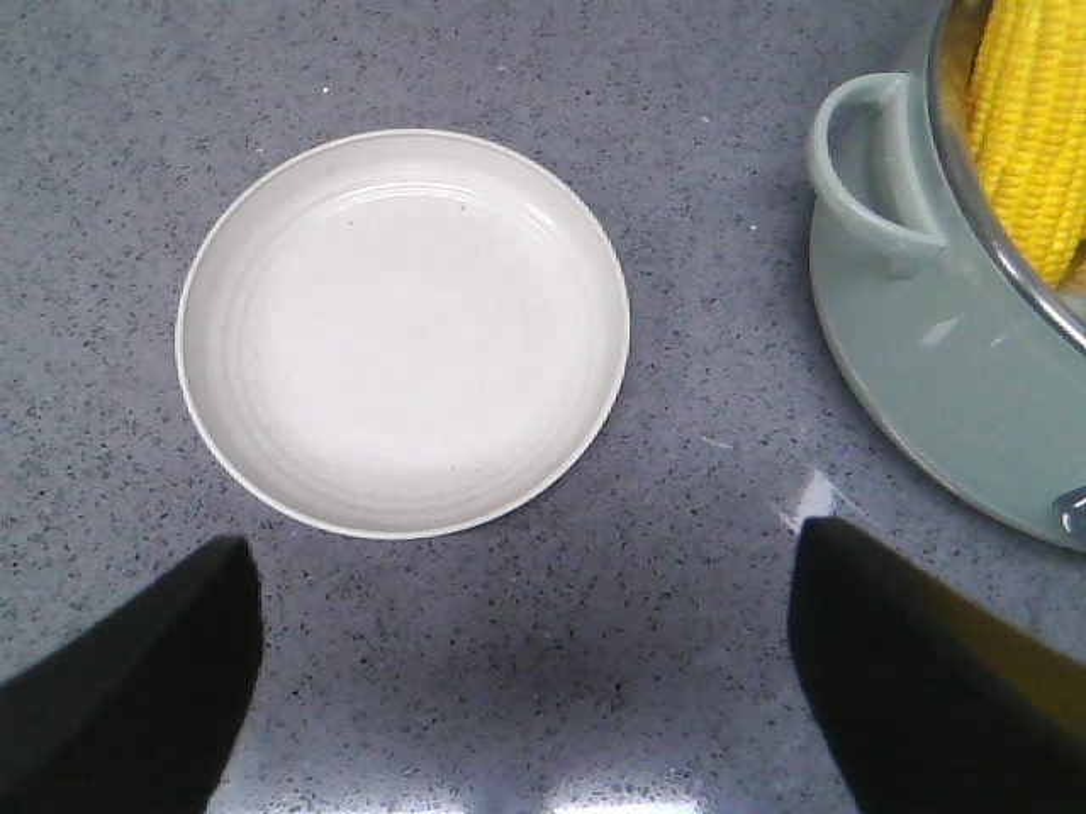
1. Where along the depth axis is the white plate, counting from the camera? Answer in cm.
38.7 centimetres
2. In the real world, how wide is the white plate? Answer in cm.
19.2 centimetres
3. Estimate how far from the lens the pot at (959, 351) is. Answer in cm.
29.2 centimetres
